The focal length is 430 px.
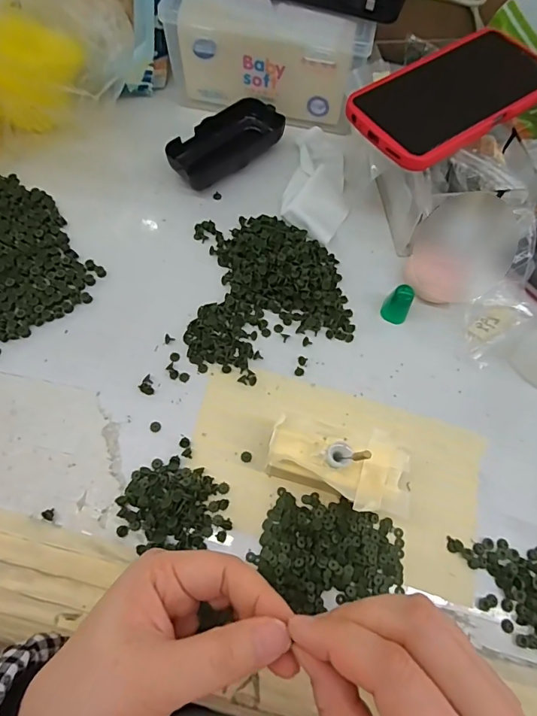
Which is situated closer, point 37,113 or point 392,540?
point 392,540

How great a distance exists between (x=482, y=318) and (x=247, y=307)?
0.184m

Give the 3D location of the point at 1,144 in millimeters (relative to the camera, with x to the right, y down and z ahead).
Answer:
(-236, -189, 382)

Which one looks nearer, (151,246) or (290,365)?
(290,365)

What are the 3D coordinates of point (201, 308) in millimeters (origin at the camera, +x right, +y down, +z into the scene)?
(-52, -38, 333)

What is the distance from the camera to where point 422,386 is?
0.319m

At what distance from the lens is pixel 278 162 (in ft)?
1.285

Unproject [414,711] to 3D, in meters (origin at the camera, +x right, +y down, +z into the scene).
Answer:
(0.049, 0.119, 0.145)

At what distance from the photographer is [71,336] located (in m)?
0.325

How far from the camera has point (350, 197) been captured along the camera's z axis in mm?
388

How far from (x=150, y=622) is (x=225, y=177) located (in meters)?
0.340

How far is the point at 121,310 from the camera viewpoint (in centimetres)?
33.3

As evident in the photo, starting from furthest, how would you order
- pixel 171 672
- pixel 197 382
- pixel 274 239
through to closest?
pixel 274 239 > pixel 197 382 > pixel 171 672

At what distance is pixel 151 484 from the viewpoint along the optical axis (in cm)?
27.9

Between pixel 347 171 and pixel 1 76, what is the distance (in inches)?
11.36

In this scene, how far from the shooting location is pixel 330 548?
0.266 metres

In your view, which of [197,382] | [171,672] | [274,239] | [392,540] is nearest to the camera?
[171,672]

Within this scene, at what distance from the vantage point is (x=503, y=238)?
31.2 centimetres

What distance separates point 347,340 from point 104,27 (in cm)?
32.4

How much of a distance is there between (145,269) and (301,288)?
0.127m

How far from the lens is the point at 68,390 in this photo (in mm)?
305

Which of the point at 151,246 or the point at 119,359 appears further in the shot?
the point at 151,246

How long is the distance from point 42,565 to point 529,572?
29.6 centimetres
